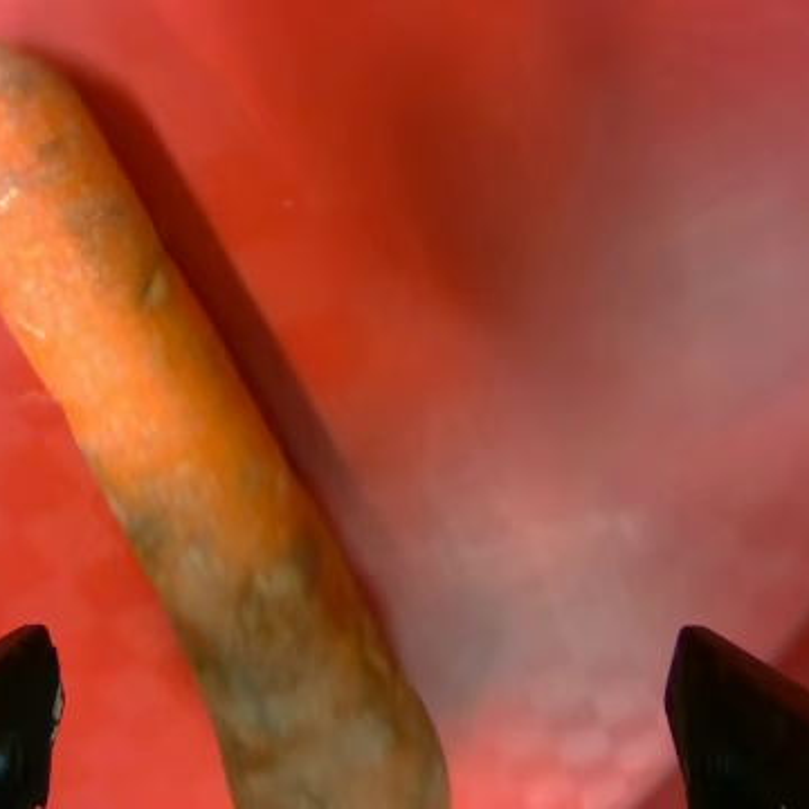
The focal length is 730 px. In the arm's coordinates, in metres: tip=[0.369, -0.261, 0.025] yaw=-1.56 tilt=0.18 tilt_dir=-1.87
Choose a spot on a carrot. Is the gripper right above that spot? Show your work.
Carrot: pixel (315, 708)
Spot straight below the gripper: (350, 606)
Gap right in the picture ~ -0.006 m
Gap up in the picture ~ -0.011 m
Picture right, in the arm's axes = (cos(yaw), sin(yaw)) = (cos(-1.56), sin(-1.56)) = (0.011, -1.000)
Picture up, in the arm's axes = (-sin(yaw), cos(yaw)) = (1.000, 0.011)
Move = gap right * picture right + gap up * picture up = -0.006 * (0.011, -1.000) + (-0.011) * (1.000, 0.011) = (-0.011, 0.006) m
Goal = tip + move = (0.369, -0.261) + (-0.011, 0.006) = (0.358, -0.255) m
Distance to move = sqrt((-0.011)**2 + 0.006**2) = 0.013 m
Lined up (within 0.02 m)? 0.013 < 0.02, so yes
